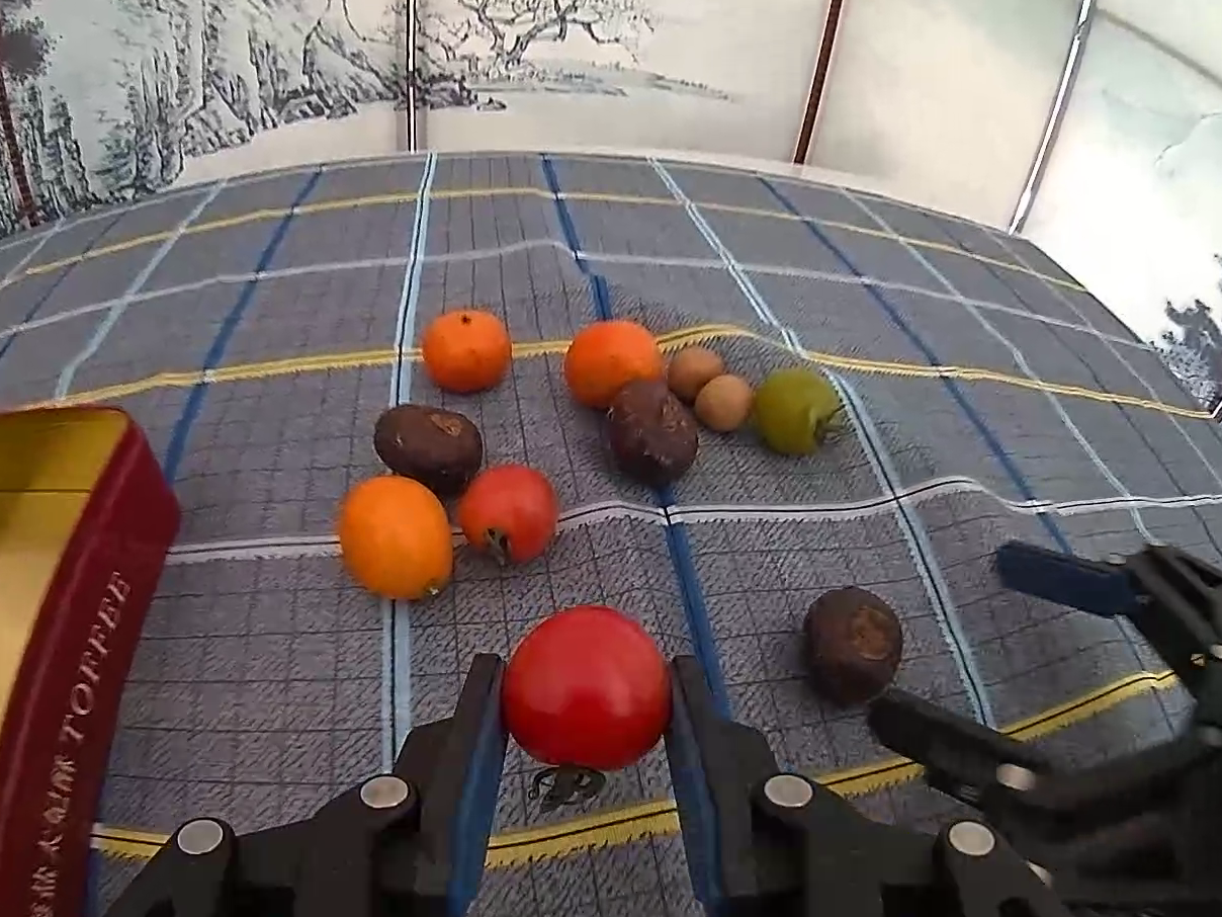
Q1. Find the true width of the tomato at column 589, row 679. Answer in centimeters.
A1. 3.0cm

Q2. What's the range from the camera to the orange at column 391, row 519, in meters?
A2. 0.181m

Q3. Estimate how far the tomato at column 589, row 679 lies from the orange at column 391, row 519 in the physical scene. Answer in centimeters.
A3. 10.2cm

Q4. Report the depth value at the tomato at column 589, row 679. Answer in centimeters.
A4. 10.2cm

